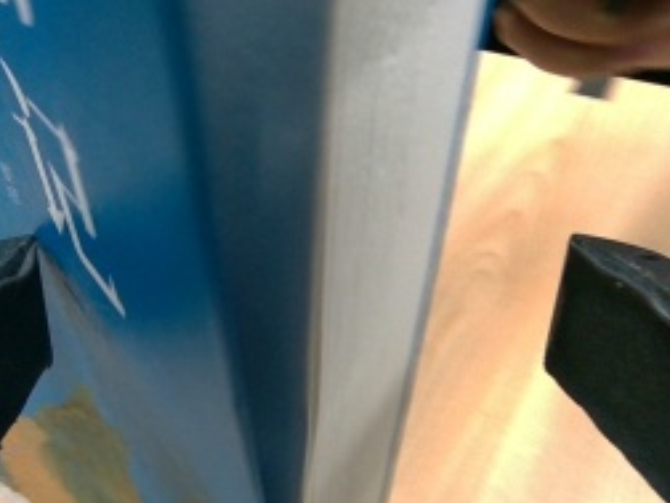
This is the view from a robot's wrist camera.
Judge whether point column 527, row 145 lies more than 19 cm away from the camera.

Yes.

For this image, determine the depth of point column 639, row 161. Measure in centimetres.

34.3 cm.

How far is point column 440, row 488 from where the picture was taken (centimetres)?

19.1 cm.

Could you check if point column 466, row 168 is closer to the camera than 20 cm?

No.

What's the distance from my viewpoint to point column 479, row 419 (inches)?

8.3 in.

